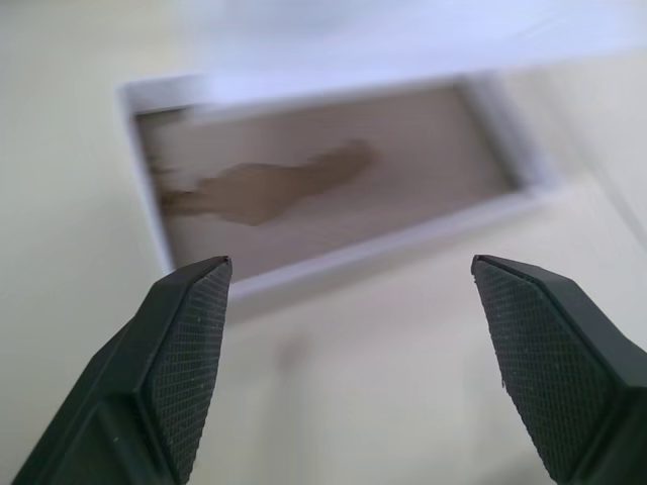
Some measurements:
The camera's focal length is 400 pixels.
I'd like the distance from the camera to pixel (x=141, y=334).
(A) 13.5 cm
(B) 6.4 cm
B
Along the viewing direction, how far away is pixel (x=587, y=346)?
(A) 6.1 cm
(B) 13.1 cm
A
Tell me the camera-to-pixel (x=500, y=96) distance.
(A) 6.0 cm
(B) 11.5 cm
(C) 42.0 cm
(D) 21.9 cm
D
